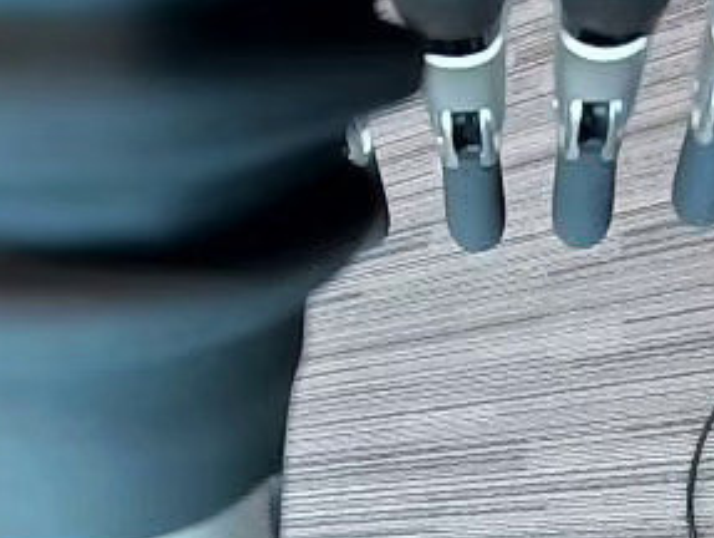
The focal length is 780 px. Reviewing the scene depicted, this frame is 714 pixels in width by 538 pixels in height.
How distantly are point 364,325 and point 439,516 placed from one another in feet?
0.81

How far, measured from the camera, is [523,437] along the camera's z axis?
71.9 cm

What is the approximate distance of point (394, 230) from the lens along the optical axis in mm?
924

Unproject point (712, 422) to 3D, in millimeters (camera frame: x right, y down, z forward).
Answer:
(302, 128, 629)

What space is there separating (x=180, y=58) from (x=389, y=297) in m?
0.84

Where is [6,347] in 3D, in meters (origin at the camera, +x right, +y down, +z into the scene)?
(-0.022, 0.005, 0.052)

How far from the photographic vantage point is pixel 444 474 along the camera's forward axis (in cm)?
74.6

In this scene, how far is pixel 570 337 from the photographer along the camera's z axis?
738 mm

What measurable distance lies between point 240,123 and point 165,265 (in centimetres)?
1.0

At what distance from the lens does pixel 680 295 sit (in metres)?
0.70

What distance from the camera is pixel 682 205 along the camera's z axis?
18.1 cm

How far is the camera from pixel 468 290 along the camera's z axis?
829 mm

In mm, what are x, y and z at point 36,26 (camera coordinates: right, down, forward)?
(-16, -12, 45)

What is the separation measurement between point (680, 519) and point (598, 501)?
7.1cm

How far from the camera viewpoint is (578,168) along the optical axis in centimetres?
17.9

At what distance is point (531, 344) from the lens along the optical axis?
2.483 ft

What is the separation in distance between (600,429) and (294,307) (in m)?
0.68
